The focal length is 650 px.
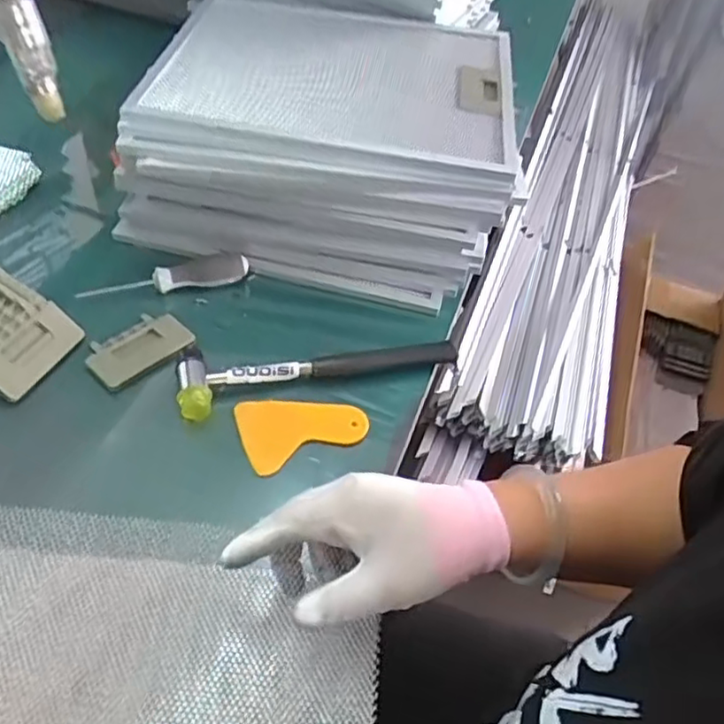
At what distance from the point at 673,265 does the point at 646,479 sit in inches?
47.37

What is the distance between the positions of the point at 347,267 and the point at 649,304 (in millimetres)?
743

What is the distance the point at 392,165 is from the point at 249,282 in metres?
0.191

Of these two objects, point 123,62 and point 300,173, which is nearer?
point 300,173

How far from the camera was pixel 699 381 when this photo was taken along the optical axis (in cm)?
114.8

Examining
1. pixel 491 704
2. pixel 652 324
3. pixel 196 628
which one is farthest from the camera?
pixel 652 324

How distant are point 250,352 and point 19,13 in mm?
517

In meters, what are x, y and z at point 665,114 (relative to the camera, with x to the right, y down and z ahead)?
(0.595, -0.485, 1.277)

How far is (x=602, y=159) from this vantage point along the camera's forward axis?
1.043 m

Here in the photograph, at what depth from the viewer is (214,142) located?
0.552 meters

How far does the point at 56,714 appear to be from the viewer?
37.5cm

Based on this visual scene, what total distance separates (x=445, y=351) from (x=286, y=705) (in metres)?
0.313

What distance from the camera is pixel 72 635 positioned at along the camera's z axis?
39.3 centimetres

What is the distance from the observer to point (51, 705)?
376mm

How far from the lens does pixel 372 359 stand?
0.573 m

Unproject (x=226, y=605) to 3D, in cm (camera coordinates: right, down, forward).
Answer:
(-8.4, 15.1, 40.3)

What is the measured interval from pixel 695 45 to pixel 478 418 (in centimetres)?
110.5

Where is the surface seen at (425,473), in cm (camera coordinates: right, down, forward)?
(7.1, 12.6, 73.2)

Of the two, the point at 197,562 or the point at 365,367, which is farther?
the point at 365,367

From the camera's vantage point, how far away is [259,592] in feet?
1.328

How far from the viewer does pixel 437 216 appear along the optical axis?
0.575m

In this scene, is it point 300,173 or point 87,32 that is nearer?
point 300,173

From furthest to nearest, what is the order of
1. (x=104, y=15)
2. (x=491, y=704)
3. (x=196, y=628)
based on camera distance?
(x=104, y=15) → (x=491, y=704) → (x=196, y=628)
